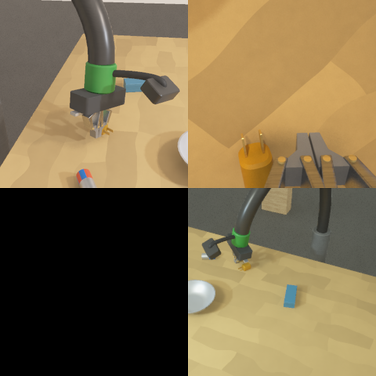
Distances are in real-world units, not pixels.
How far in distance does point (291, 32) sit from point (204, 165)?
118 mm

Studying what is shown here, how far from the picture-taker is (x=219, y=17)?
4.89 inches

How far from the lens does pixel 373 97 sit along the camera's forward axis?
0.606ft

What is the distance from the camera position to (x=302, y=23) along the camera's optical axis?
14.1 cm

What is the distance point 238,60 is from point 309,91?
0.06 metres

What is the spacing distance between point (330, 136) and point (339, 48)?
0.249 feet

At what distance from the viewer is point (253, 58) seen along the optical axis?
0.462 feet

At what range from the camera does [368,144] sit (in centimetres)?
20.8

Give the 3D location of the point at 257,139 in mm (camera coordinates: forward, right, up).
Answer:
(169, -20, -36)

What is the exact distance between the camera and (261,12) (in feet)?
0.43

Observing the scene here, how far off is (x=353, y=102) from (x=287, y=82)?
2.40 inches

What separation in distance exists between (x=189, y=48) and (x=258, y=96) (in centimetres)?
5.5

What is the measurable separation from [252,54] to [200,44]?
1.28 inches

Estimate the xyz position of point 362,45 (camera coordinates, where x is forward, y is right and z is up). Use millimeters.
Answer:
(161, 57, 35)

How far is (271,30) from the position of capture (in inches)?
5.39

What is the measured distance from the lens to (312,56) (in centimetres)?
15.3

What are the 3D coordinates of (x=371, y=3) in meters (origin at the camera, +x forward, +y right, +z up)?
(0.149, 0.059, 0.060)

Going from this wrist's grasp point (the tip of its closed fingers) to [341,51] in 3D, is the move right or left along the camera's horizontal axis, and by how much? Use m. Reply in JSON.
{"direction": "right", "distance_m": 0.024}

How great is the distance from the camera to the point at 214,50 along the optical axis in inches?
5.17

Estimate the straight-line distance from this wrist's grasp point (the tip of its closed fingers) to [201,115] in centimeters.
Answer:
7.7
